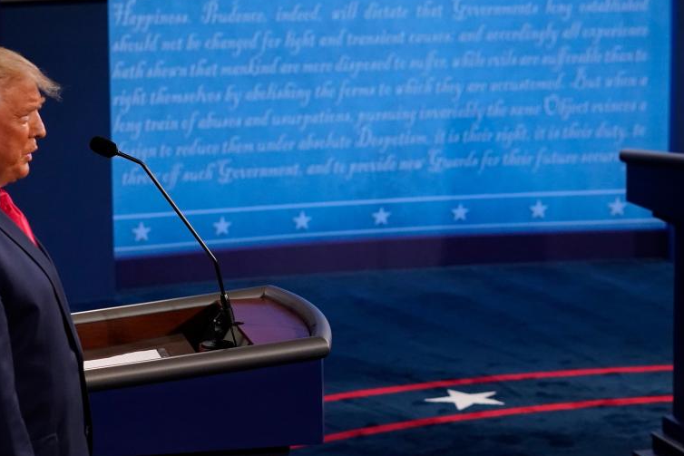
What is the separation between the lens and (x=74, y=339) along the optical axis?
5.31 metres

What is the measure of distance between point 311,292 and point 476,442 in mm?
5916

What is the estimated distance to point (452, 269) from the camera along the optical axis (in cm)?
1905

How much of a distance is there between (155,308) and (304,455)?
4.76 meters

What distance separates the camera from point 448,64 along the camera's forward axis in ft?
62.1

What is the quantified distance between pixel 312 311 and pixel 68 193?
10.4 meters

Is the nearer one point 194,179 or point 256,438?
point 256,438

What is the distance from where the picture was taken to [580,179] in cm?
1938

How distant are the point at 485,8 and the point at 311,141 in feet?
4.26

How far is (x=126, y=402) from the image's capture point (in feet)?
19.1

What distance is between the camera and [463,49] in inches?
744

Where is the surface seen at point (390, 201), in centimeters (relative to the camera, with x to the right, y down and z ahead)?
(28, -15, 1903)

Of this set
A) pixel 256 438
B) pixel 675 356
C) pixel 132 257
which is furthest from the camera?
pixel 132 257

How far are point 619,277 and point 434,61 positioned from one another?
1.68m

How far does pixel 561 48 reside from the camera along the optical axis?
19110mm

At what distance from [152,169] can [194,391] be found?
12269 mm

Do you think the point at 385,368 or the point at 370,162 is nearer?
the point at 385,368

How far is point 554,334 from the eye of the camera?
15682mm

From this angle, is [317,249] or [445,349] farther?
[317,249]

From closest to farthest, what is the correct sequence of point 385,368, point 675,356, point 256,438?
point 256,438, point 675,356, point 385,368

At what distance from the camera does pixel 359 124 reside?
1876 cm

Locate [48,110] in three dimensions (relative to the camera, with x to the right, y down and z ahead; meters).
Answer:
(-1.51, -0.61, 16.76)

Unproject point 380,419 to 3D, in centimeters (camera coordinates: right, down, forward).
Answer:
(15, 74, 1262)
